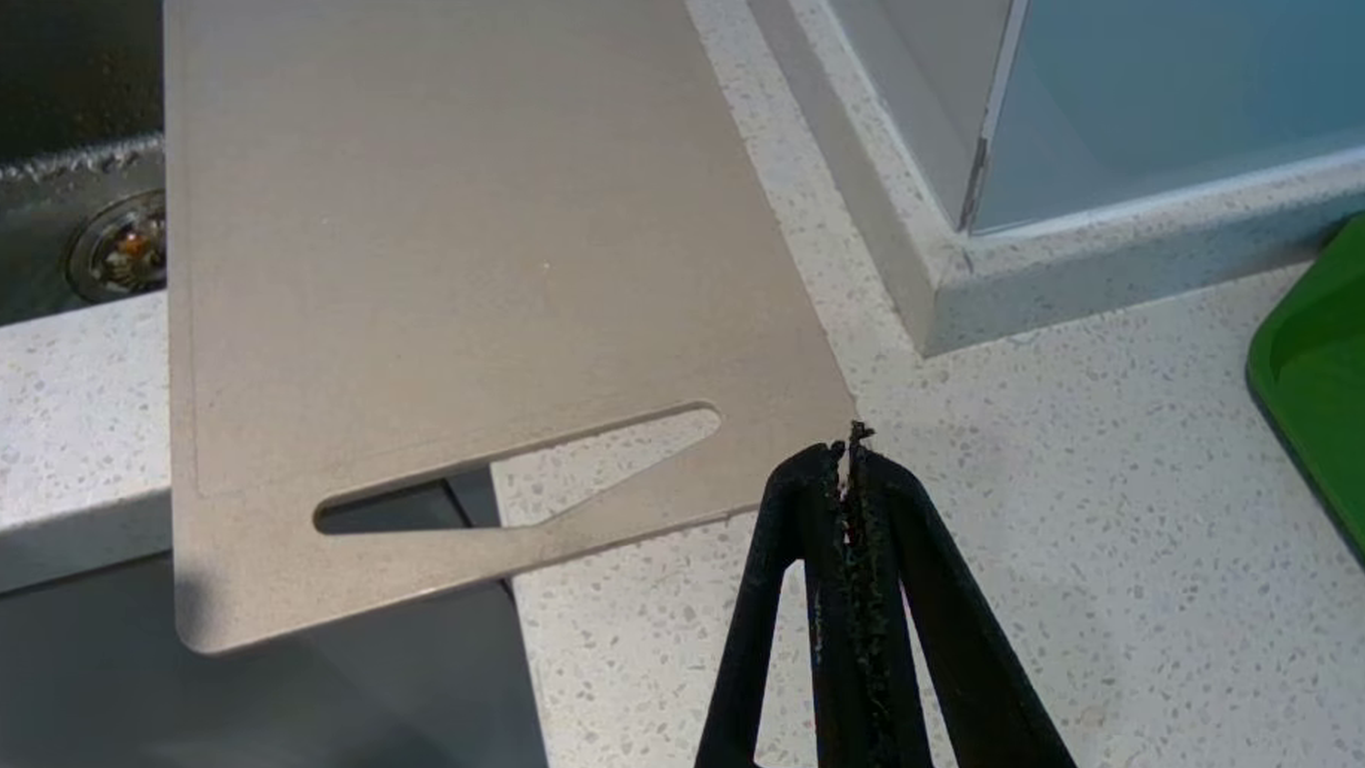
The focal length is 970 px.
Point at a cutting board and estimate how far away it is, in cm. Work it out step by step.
Pixel: (485, 276)
Endpoints: (170, 313), (808, 300)
Apparent span = √((808 − 170)² + (313 − 300)²) = 638 px
True span ≈ 25.5 cm
Distance = focal length × true span ÷ apparent span = 970 × 25.5 ÷ 638 = 38.8 cm
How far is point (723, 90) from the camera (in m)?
0.42
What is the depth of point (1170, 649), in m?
0.31
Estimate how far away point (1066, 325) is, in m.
0.37
